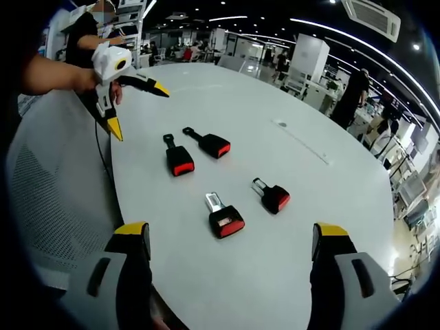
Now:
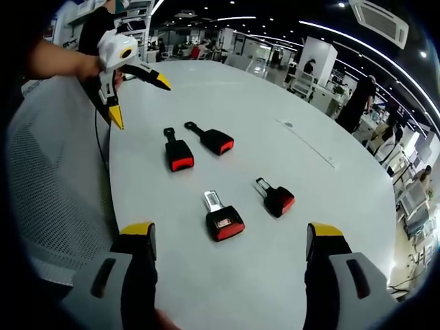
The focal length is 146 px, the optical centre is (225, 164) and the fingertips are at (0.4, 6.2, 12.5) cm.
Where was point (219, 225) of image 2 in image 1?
[221, 223]
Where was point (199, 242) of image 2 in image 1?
[201, 240]
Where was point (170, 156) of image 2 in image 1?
[171, 162]
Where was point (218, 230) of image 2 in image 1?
[221, 228]
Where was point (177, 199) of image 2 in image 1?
[181, 202]
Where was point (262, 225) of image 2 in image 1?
[261, 221]
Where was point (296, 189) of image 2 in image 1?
[292, 186]
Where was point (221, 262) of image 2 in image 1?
[224, 258]
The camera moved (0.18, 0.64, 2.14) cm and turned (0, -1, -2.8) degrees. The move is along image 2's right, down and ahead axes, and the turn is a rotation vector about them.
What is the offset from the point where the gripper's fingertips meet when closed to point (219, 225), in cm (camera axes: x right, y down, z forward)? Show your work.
Match in image 1: (221, 223)
Lens distortion: small
Corrected for the turn = (221, 223) rotated by (0, 1, 2.8) degrees = (221, 223)
Parallax in x = 221 − 219 = 2 px, too small to triangulate
Depth by eye ≈ 20.8 cm
Right of the camera ≈ -0.8 cm
Down from the camera ≈ 9.2 cm
Offset = (right, down, depth) − fingertips = (-0.8, 9.2, 20.8) − (0.4, 6.2, 12.5) = (-1.2, 3.0, 8.3) cm
Between the fingers? no
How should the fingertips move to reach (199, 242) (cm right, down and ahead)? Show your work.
Match in image 1: (201, 240)
Lens distortion: too large to triangulate
Depth by eye ≈ 20.3 cm
Right of the camera ≈ -4.1 cm
Down from the camera ≈ 12.2 cm
Offset = (right, down, depth) − fingertips = (-4.1, 12.2, 20.3) − (0.4, 6.2, 12.5) = (-4.5, 6.0, 7.8) cm
Between the fingers? no
